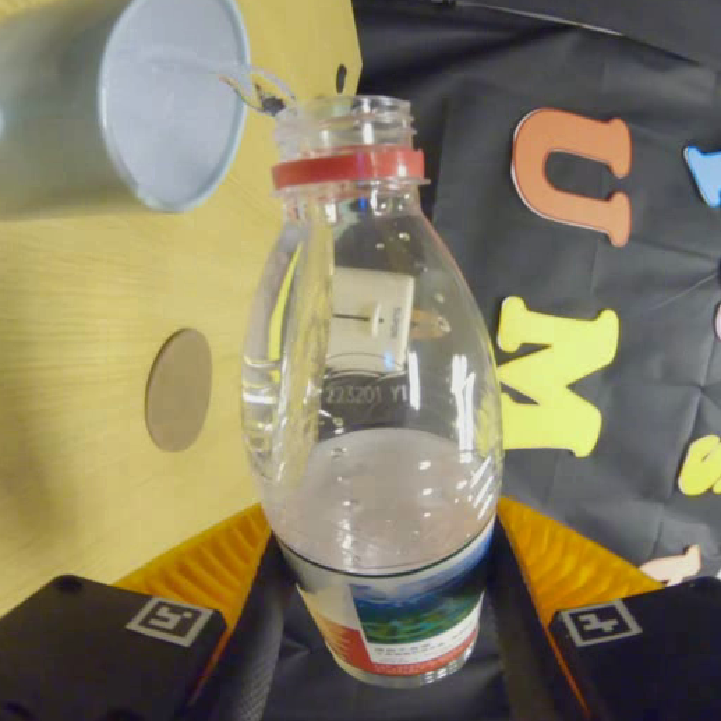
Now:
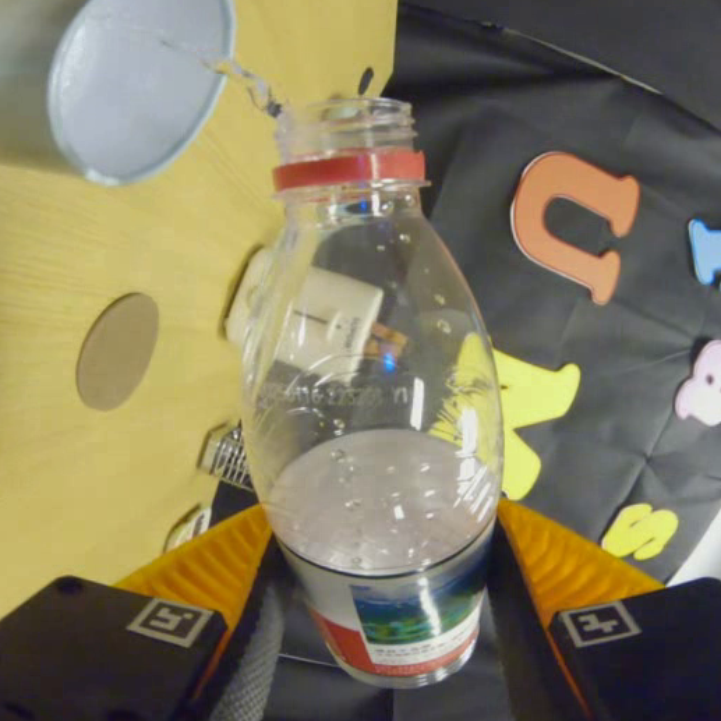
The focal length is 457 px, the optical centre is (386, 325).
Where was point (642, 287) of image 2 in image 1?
[655, 222]
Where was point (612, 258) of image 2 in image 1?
[620, 199]
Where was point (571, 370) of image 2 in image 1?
[607, 316]
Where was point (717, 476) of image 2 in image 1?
out of view
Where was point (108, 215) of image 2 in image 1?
[139, 255]
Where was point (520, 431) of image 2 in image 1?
[573, 386]
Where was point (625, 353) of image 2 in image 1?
[655, 288]
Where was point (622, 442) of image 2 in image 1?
[674, 377]
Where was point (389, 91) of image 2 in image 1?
[366, 84]
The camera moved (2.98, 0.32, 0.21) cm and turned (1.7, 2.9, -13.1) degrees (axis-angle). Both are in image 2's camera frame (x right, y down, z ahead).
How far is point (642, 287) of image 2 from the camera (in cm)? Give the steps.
In image 1: (655, 222)
Lens distortion: too large to triangulate
Depth: about 96.0 cm
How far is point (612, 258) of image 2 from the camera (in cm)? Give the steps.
In image 1: (620, 199)
Lens distortion: too large to triangulate
Depth: about 94.4 cm
